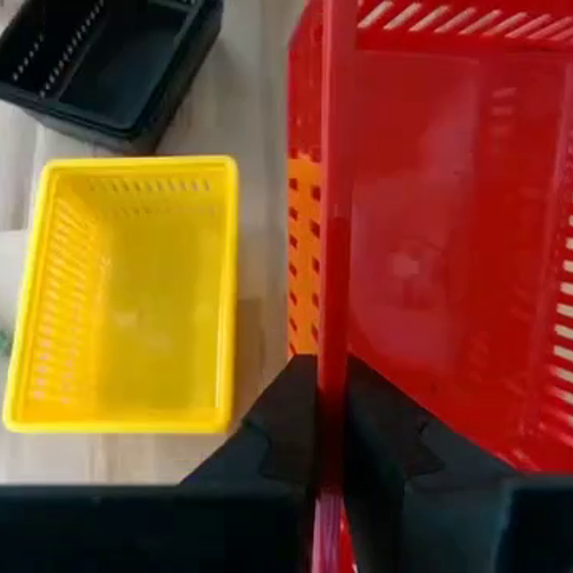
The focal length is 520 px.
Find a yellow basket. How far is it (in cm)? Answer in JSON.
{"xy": [121, 360], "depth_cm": 33.0}
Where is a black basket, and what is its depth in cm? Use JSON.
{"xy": [93, 61], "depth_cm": 40.8}
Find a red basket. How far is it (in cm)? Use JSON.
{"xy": [538, 152], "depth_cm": 18.3}
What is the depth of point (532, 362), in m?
0.195
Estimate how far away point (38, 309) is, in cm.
28.7
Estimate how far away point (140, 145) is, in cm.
34.9
